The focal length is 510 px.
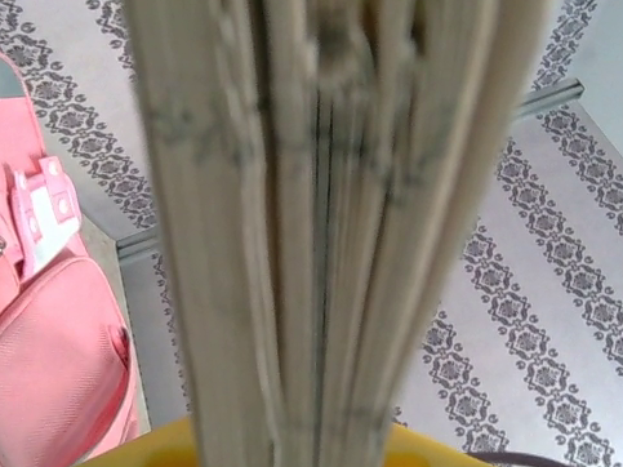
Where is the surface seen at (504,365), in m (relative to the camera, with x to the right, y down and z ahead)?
(0.313, 0.214, 0.835)

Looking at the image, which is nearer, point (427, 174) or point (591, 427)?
point (427, 174)

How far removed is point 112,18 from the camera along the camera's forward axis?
1.887 feet

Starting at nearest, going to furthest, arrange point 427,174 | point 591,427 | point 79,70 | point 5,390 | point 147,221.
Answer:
1. point 427,174
2. point 5,390
3. point 79,70
4. point 591,427
5. point 147,221

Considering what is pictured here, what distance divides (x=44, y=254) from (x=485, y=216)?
77.3cm

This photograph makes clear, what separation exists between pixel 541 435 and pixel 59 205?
0.752 m

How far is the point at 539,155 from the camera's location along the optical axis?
987mm

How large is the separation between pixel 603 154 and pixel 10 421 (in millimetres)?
1034

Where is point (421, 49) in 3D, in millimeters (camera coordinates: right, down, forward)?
(11, -18, 51)

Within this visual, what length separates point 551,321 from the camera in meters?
0.857

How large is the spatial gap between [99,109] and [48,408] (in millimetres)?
474

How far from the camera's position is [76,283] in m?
0.409

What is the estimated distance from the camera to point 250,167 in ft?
0.164

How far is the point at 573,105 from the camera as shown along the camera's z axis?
40.43 inches

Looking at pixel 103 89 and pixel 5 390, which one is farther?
pixel 103 89

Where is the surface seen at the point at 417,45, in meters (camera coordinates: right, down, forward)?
(0.011, -0.019, 0.052)

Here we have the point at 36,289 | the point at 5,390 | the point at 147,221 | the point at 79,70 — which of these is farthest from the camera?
the point at 147,221

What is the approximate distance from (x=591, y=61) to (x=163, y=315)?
921mm

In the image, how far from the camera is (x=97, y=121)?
69.4 centimetres

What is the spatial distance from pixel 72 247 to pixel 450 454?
42.7cm

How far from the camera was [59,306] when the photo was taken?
372 mm

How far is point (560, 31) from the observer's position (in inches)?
34.23

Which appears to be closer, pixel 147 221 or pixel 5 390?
pixel 5 390
